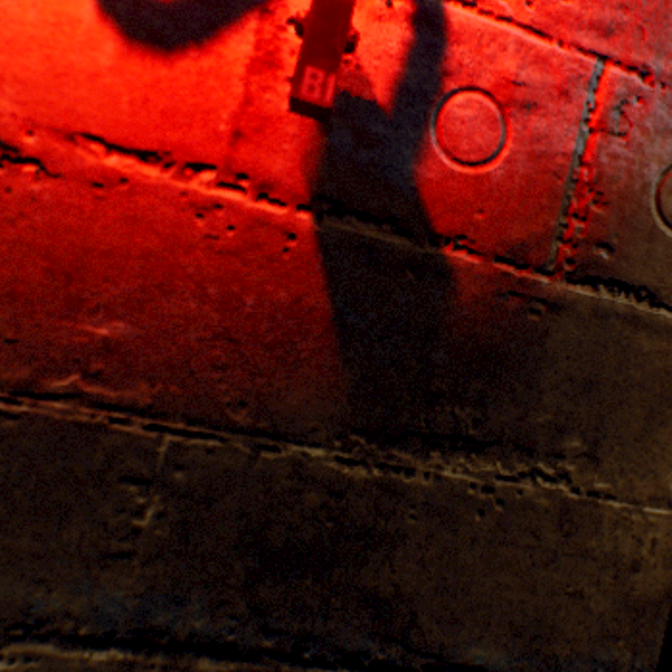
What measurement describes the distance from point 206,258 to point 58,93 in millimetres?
265

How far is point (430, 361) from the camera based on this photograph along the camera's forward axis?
0.90 m

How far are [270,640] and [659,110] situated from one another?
3.23ft

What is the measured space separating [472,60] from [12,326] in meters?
0.71

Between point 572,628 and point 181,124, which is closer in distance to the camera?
point 181,124

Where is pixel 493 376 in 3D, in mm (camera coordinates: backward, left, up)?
(-906, -242, -61)

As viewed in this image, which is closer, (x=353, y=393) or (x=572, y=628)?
(x=353, y=393)

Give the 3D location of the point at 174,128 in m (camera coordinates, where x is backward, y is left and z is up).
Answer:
(-0.84, 0.20, 0.27)

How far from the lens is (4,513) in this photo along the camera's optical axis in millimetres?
865

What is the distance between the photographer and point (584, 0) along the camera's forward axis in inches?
34.3

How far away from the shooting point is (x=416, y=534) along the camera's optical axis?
92 cm

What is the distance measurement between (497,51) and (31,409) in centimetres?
80

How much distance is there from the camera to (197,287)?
0.86m

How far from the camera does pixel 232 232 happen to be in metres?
0.86

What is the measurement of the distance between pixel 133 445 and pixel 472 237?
1.79ft

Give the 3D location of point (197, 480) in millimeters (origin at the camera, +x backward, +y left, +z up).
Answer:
(-881, 178, -194)

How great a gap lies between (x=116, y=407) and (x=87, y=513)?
14cm

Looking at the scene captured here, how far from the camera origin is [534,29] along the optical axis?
34.2 inches

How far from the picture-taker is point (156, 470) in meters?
0.88

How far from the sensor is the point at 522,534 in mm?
931
